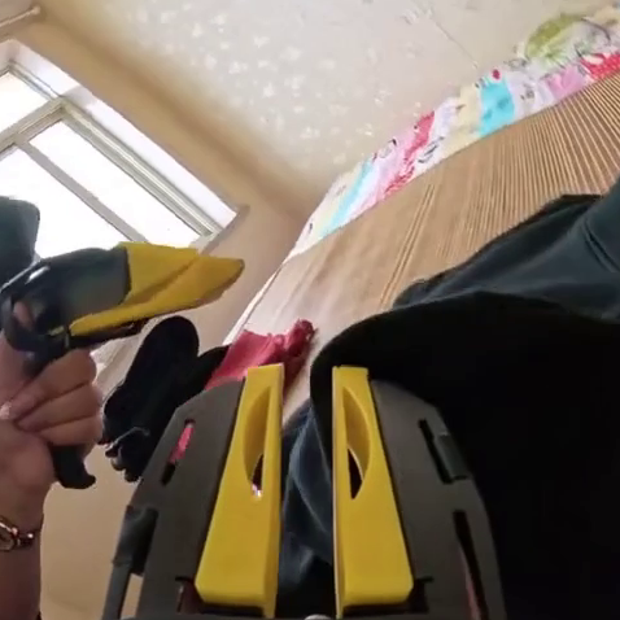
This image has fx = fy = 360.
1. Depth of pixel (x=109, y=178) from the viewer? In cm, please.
195.8 cm
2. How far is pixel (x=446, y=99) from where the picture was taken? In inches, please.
55.7 in
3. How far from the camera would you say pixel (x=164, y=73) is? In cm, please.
185.2 cm
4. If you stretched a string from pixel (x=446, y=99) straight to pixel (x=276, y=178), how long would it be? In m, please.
1.076 m
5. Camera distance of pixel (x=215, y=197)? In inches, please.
79.7 in
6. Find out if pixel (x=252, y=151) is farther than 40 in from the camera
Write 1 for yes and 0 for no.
1
